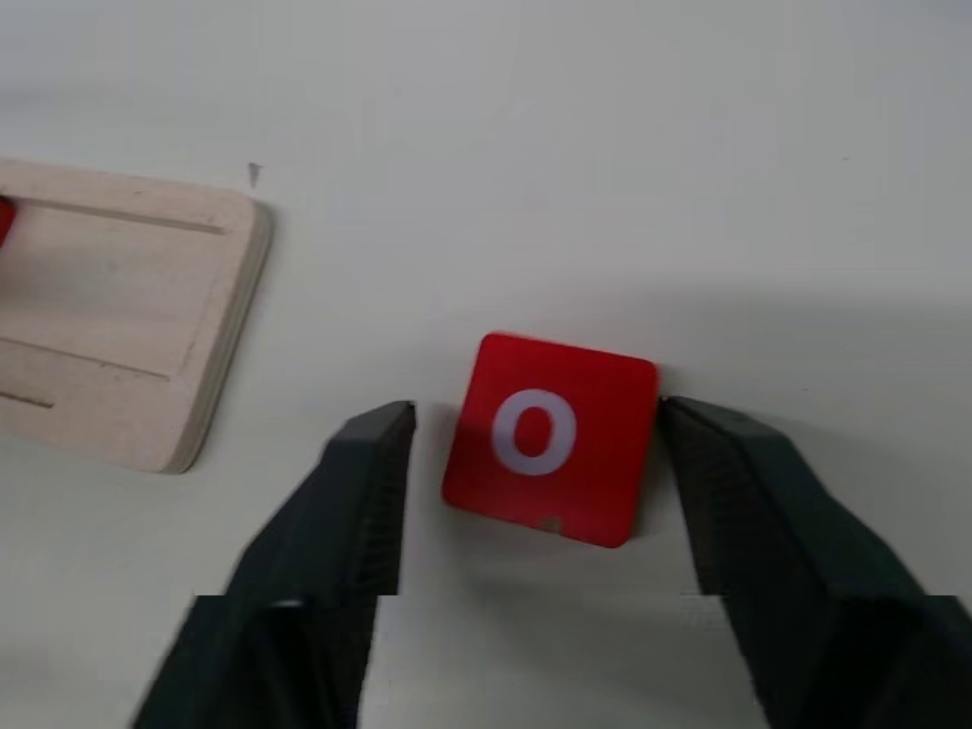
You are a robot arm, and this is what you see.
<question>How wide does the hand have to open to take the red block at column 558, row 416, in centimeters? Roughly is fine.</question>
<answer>3 centimeters</answer>
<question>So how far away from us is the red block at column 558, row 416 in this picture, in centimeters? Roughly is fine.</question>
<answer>10 centimeters</answer>
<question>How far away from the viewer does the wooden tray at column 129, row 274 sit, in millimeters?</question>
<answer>134 millimeters</answer>
